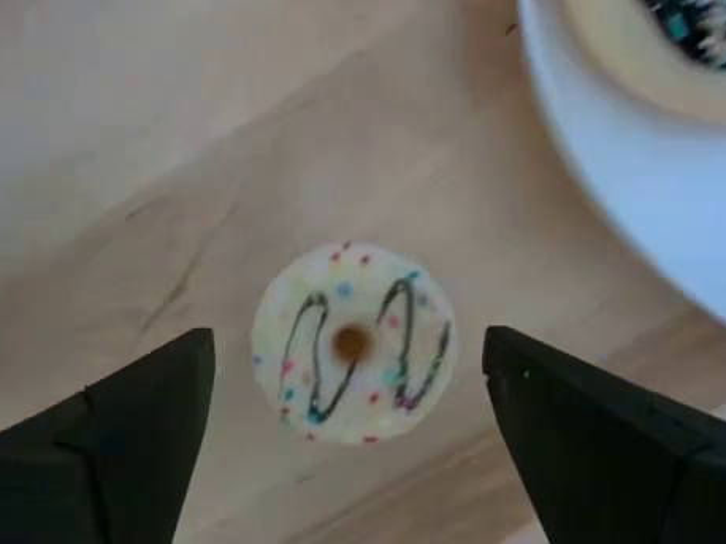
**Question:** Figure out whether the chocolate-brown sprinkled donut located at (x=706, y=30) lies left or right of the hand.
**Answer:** right

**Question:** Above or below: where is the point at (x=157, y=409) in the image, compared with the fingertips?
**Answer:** below

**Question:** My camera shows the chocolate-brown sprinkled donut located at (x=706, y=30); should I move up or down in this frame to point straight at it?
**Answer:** up

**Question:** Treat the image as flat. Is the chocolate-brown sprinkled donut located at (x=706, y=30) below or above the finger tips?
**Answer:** above

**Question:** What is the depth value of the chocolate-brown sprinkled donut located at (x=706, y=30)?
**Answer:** 103mm

